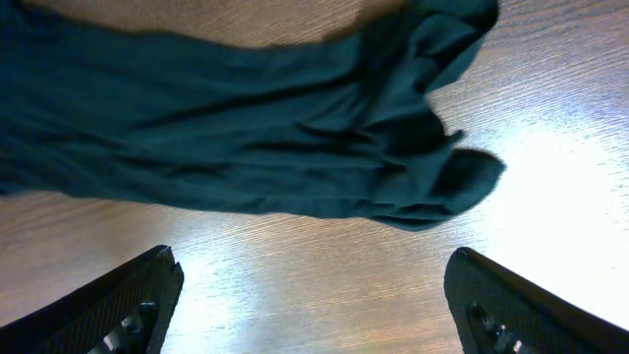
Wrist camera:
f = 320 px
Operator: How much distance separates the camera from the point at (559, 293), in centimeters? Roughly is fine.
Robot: 28 centimetres, roughly.
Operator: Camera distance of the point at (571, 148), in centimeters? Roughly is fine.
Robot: It's roughly 23 centimetres from the lens.
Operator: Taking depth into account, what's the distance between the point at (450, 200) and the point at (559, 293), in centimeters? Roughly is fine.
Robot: That's roughly 14 centimetres.
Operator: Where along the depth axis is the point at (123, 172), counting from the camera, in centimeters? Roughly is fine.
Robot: 31 centimetres or so.
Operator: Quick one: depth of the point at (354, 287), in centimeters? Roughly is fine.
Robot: It's 32 centimetres away.
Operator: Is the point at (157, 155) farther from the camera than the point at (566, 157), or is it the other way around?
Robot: The point at (157, 155) is more distant.
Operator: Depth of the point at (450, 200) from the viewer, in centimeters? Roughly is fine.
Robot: About 26 centimetres from the camera.
